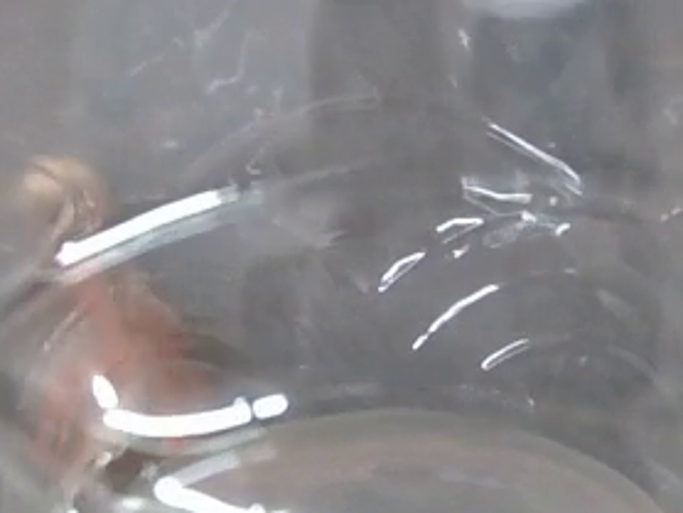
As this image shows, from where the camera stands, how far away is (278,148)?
38.0 centimetres

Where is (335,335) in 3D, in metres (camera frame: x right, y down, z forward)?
(-0.002, 0.027, 0.333)

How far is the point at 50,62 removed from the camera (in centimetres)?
44.7

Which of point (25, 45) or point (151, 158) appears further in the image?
point (25, 45)

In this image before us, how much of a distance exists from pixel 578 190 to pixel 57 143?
227 mm

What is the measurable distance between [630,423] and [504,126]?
119 millimetres

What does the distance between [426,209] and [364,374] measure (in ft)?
0.212

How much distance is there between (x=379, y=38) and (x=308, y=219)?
8.5 cm

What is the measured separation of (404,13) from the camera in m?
0.390

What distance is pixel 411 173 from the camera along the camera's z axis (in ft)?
1.161

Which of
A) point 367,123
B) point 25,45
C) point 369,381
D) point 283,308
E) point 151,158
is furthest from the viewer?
point 25,45

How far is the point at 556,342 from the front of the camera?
12.05 inches

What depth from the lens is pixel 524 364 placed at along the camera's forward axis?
30.7cm

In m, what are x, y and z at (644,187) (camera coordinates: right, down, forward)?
(0.102, -0.023, 0.319)

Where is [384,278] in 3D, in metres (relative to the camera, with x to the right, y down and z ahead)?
(0.015, 0.008, 0.338)

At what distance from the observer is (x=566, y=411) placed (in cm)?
29.6

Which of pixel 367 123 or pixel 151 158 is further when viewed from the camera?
pixel 151 158

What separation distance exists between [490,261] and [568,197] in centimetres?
3.5

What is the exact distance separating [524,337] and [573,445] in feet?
0.126

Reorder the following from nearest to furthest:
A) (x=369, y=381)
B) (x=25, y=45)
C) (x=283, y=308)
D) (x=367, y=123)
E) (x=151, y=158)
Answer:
(x=369, y=381) → (x=283, y=308) → (x=367, y=123) → (x=151, y=158) → (x=25, y=45)

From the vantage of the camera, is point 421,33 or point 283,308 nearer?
point 283,308

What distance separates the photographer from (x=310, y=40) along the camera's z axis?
0.400m

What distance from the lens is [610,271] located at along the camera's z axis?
31.0 centimetres
